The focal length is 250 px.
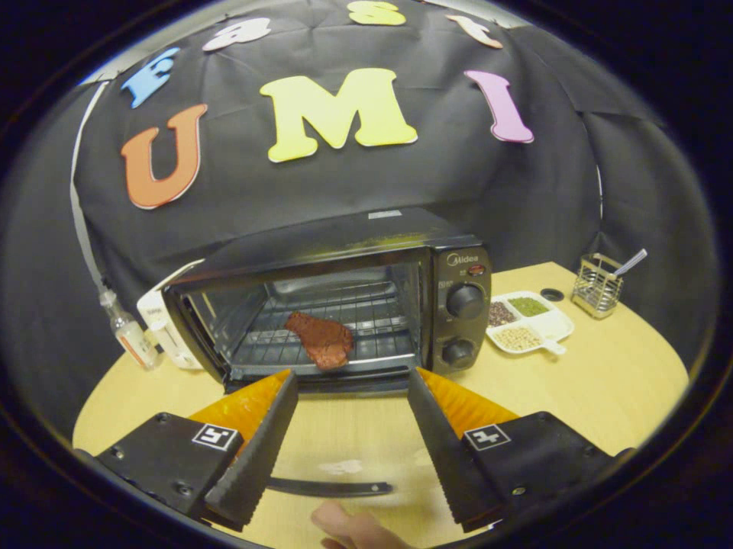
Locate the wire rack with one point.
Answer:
(365, 320)

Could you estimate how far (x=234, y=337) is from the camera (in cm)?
29.8

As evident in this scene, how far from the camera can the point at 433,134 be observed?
48.4 centimetres

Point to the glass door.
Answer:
[350, 457]

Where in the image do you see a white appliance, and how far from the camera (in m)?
[166, 332], 0.280 m

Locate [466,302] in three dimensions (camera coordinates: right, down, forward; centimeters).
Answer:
(8.8, 2.8, 20.3)

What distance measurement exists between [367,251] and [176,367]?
0.437 meters

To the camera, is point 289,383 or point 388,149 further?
point 388,149

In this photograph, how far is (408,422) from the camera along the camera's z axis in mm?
222

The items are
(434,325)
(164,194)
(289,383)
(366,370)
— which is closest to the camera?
(289,383)

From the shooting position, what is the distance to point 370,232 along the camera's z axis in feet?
0.882

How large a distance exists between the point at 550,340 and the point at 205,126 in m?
0.878

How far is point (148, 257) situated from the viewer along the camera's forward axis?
0.487 m

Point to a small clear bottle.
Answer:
(128, 335)

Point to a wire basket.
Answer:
[598,287]

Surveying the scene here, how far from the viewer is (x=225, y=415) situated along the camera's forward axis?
0.258 feet

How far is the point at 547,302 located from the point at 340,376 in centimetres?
38.3

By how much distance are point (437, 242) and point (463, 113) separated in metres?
0.553

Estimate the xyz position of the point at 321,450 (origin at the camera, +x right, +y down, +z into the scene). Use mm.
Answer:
(-45, 216, 192)

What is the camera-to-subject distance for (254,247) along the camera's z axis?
0.966ft

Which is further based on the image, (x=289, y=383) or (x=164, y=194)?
(x=164, y=194)

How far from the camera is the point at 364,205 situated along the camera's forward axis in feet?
1.734
